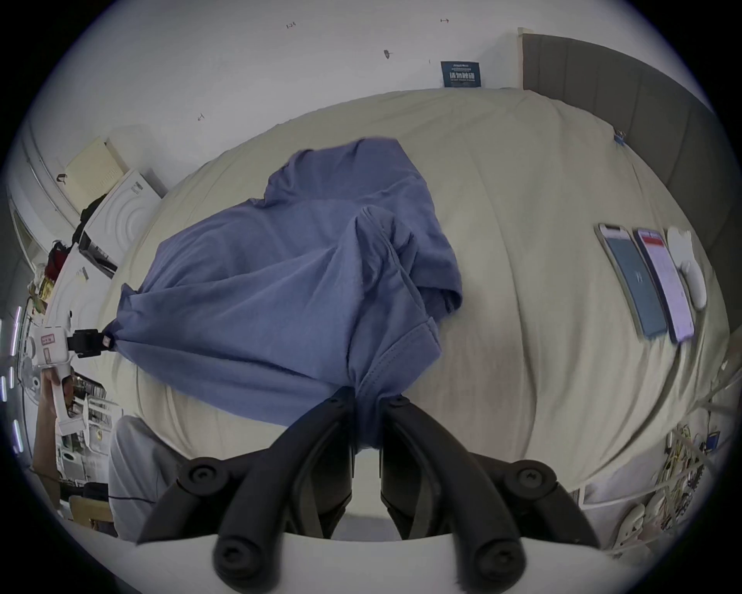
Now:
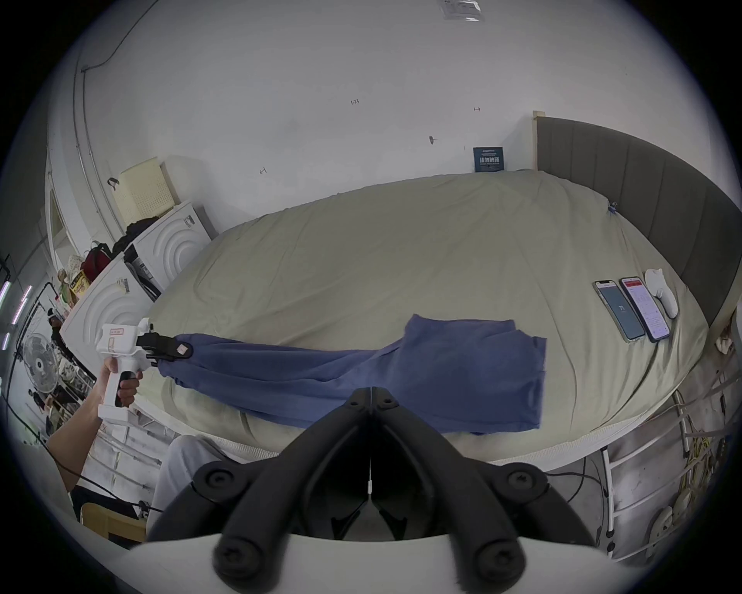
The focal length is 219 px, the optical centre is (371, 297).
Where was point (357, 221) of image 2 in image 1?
[274, 151]
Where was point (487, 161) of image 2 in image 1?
[460, 77]
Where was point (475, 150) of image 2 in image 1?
[444, 64]
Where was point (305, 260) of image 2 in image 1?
[206, 210]
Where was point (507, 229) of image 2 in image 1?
[460, 138]
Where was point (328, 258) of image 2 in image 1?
[224, 203]
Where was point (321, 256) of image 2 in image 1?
[221, 201]
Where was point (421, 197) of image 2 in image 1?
[358, 112]
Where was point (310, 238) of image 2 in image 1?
[223, 181]
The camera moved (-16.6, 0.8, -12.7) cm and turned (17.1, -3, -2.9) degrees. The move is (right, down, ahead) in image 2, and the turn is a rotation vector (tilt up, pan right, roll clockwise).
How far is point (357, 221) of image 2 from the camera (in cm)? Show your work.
Same point in image 1: (274, 151)
Lens distortion: too large to triangulate
Depth ≈ 68.9 cm
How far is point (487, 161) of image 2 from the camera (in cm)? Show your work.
Same point in image 1: (460, 77)
Lens distortion: too large to triangulate
Depth ≈ 94.7 cm
